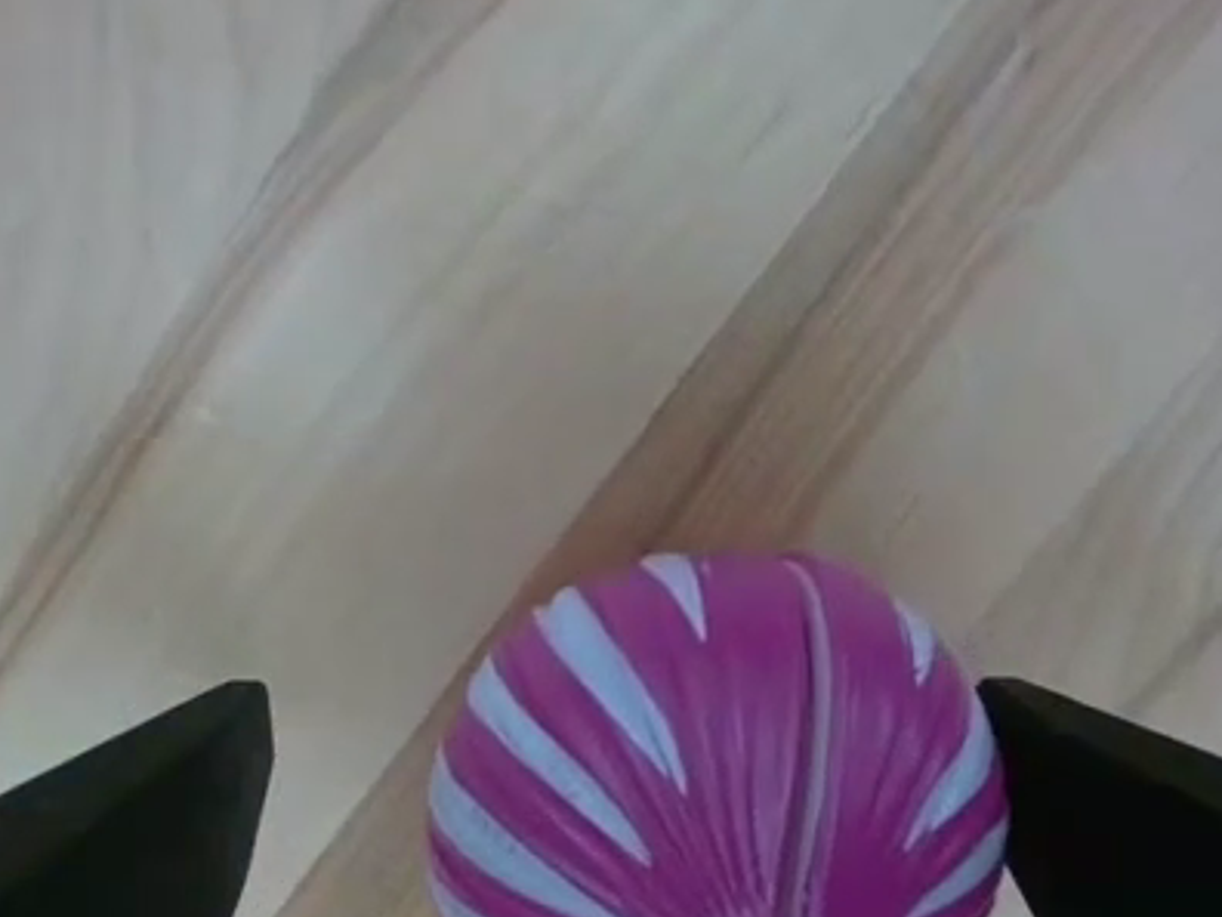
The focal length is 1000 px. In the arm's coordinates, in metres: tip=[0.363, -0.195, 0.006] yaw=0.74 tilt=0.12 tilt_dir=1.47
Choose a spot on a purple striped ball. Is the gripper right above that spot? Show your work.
Purple striped ball: at (711, 813)
Spot straight below the gripper: (631, 731)
Offset right in the image ≈ 0.002 m
Offset up in the image ≈ 0.004 m
Image right, in the arm's axes = (cos(yaw), sin(yaw)) = (cos(0.74), sin(0.74)) = (0.738, 0.674)
Image up, in the arm's axes = (-sin(yaw), cos(yaw)) = (-0.674, 0.738)
Move = offset right × image right + offset up × image up = 0.002 × (0.738, 0.674) + 0.004 × (-0.674, 0.738) = (-0.001, 0.004) m
Goal = tip + move = (0.363, -0.195) + (-0.001, 0.004) = (0.362, -0.191) m
Distance to move = √((-0.001)² + 0.004²) = 0.004 m
Lined up (within 0.02 m)? 0.004 < 0.02, so yes
